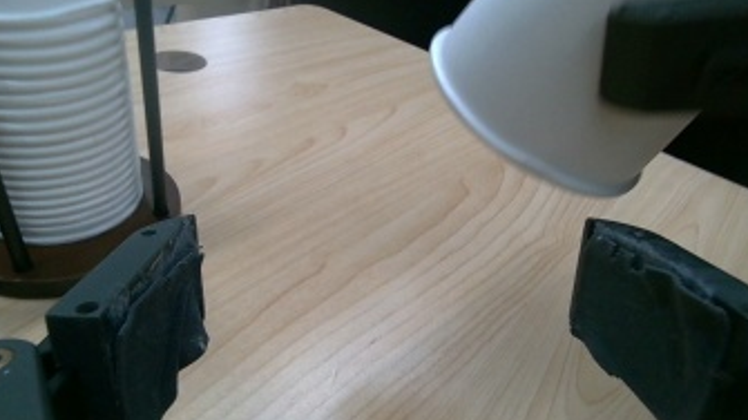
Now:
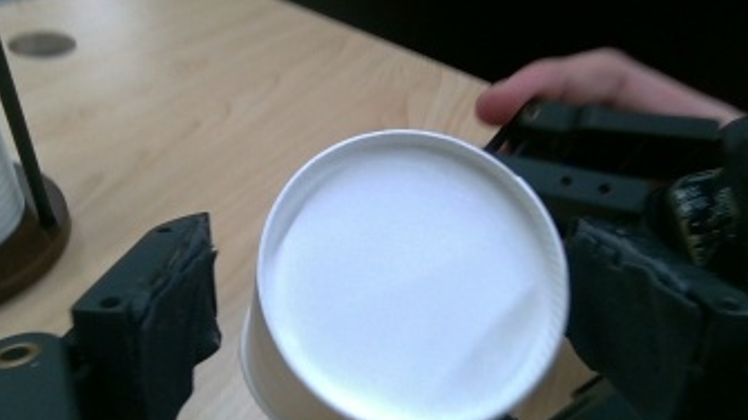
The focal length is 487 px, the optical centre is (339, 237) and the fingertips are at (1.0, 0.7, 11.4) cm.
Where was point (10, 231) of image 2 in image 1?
[125, 216]
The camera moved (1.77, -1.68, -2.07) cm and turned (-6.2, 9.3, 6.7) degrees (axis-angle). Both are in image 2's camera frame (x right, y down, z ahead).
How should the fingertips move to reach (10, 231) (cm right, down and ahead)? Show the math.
Match in image 1: (125, 216)
Lens distortion: small
Without the rotation = (125, 216) rotated by (6.2, -9.3, -6.7) degrees = (16, 191)
Parallax in y = 191 - 231 = -40 px
Pixels from centre = 191 - 237 = -46 px
Depth = (focal length × move down - pixels from centre × move ahead) / parallax = (487 × (-1.68) - (-46) × (-2.07)) / (-40) = (-818.16 - 95.22) / (-40) = -913.38 / (-40) = 22.8 cm
Right of the camera ≈ -15.6 cm
Down from the camera ≈ -0.3 cm
Offset = (right, down, depth) - fingertips = (-15.6, -0.3, 22.8) - (1.0, 0.7, 11.4) = (-16.6, -1.0, 11.4) cm
If I closed now, would that point be between the fingertips? no
